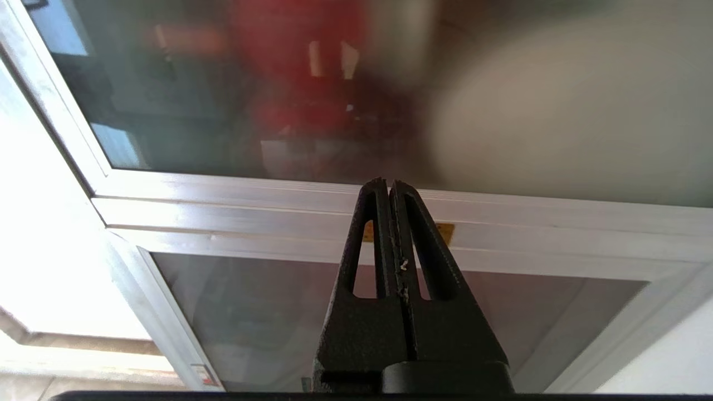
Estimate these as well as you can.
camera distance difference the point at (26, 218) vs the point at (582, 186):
0.396 metres.
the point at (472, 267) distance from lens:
0.384 metres.
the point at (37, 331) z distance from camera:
1.040 metres.
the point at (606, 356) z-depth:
0.498 metres.
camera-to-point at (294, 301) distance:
0.436 metres.
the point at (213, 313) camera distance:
0.469 metres.
